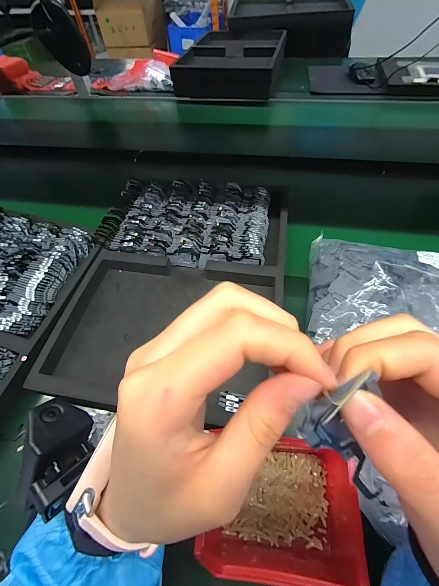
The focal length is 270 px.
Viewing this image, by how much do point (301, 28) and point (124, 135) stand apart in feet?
2.445

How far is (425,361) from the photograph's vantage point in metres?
0.090

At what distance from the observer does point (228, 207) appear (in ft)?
1.562

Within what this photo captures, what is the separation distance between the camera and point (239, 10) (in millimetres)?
1025

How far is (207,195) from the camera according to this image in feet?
1.636

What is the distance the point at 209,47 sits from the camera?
0.899m

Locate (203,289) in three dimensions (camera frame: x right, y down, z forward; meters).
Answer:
(-0.025, -0.005, 0.422)

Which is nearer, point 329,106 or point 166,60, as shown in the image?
point 329,106

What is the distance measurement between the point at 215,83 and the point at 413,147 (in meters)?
0.575

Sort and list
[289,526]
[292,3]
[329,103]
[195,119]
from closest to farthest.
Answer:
[289,526] → [329,103] → [195,119] → [292,3]

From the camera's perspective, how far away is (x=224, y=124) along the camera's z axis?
89.2 cm

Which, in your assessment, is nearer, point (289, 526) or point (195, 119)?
point (289, 526)

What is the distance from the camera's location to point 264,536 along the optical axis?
10.68 inches

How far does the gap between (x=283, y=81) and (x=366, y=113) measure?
0.281 m

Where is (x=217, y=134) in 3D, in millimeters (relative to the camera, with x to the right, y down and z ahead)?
(-7, -537, 920)

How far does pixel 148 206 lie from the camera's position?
0.490 m

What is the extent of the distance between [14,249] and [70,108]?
0.750m

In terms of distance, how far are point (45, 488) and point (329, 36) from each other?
1.413 meters

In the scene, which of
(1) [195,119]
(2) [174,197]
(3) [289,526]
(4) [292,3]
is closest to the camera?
(3) [289,526]

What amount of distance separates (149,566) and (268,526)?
142 millimetres

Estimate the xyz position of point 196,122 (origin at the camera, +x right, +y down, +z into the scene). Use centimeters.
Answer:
(-7.6, -56.1, 88.9)

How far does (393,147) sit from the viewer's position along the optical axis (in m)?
0.764
